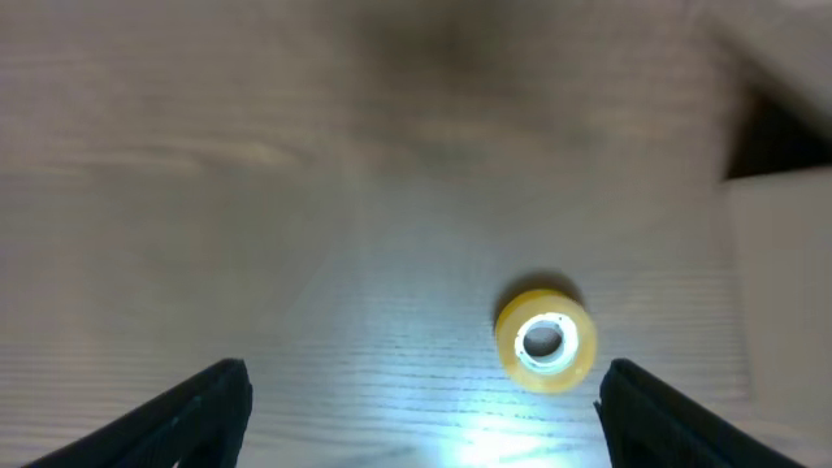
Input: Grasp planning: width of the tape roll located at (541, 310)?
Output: 54 mm.
